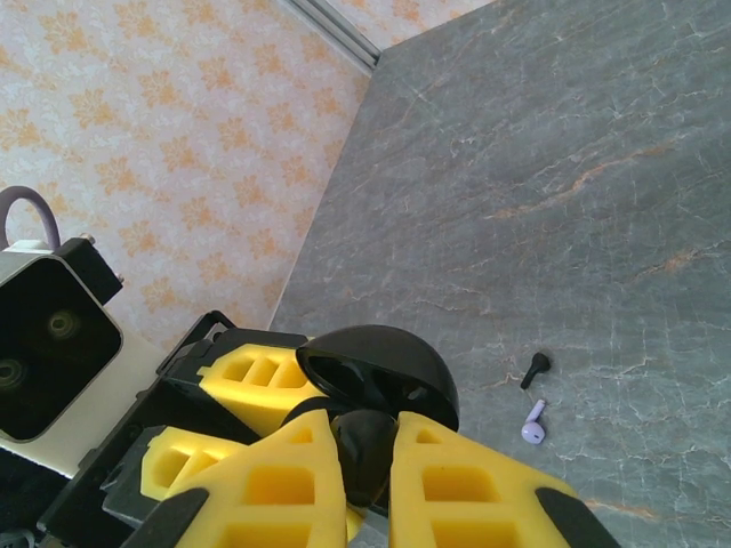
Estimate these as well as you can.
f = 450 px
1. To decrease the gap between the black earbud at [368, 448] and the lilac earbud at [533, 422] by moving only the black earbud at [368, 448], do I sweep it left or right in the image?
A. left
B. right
B
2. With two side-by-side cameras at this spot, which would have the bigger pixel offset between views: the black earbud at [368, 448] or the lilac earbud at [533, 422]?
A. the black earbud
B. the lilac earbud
A
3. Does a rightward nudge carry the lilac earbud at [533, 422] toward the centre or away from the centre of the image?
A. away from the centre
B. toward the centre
A
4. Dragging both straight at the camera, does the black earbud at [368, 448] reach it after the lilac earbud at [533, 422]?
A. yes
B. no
B
